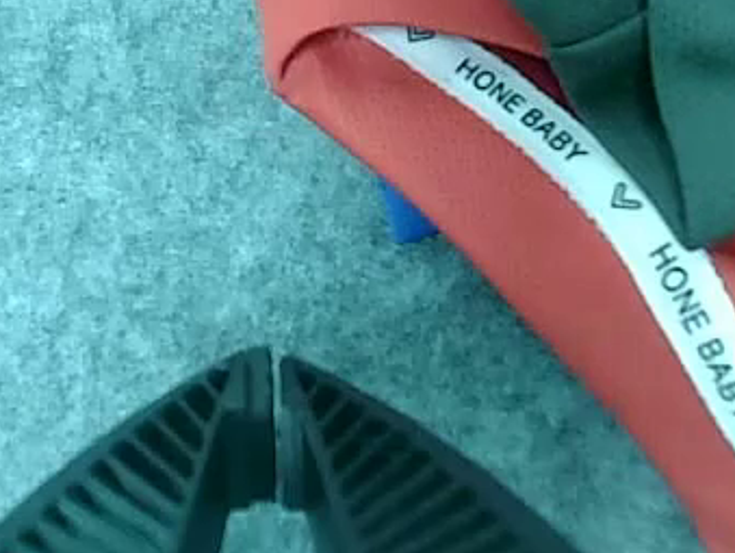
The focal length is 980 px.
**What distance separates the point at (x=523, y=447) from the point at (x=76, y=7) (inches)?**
4.4 in

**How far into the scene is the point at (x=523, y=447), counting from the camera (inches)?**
6.4 in

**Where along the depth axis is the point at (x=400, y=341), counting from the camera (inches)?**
6.5 in

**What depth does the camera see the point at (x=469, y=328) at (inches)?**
6.5 in

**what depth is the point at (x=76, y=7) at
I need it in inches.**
6.9 in

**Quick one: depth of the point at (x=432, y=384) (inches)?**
6.4 in

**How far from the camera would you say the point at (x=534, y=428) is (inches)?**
6.4 in

